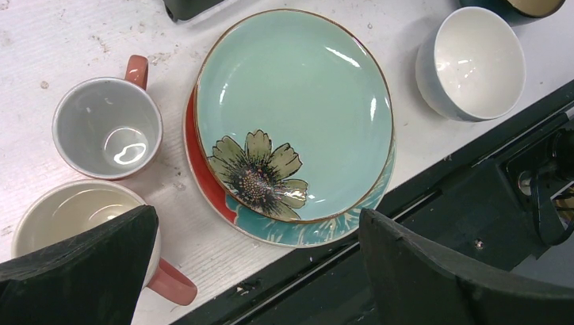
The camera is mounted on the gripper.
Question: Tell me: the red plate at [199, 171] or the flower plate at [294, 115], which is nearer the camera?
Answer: the red plate

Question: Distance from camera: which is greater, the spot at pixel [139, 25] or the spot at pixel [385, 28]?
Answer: the spot at pixel [385, 28]

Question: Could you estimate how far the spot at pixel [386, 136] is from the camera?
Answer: 35.4cm

